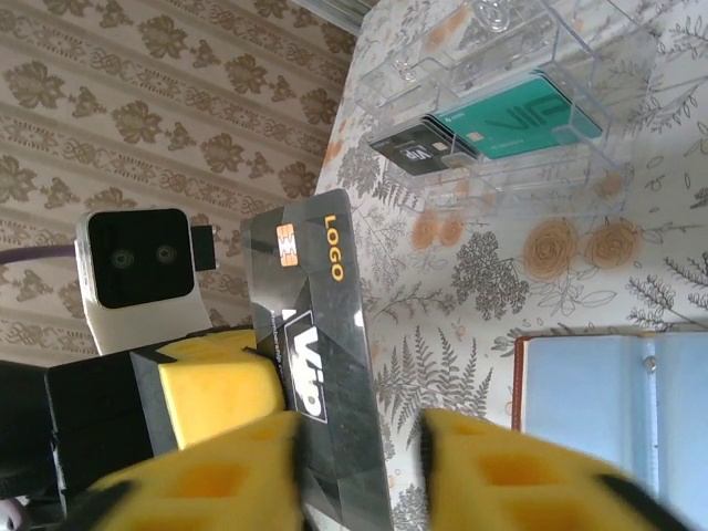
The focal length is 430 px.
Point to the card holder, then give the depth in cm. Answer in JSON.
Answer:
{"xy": [597, 409], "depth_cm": 21.1}

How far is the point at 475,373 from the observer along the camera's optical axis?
30.6 cm

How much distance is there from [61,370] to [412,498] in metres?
0.270

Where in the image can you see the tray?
[553,45]

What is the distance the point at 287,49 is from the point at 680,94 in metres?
0.671

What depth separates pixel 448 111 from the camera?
0.276 meters

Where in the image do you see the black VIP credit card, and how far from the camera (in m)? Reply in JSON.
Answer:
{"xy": [314, 354], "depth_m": 0.110}

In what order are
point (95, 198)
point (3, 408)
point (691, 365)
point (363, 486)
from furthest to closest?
1. point (95, 198)
2. point (3, 408)
3. point (691, 365)
4. point (363, 486)

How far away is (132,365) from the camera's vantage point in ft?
0.544

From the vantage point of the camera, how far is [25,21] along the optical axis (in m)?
0.596

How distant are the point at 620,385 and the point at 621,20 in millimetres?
227

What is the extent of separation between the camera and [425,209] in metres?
0.417

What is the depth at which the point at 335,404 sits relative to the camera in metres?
0.106

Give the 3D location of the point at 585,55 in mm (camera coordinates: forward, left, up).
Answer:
(288, -154, 141)

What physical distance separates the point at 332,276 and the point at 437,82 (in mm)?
385

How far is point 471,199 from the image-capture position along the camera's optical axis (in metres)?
0.355

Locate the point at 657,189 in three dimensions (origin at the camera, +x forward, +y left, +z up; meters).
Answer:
(0.225, -0.158, 0.040)

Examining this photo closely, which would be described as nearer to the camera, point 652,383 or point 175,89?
point 652,383

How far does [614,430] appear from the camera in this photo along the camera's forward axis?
202 millimetres

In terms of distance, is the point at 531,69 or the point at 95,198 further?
the point at 95,198
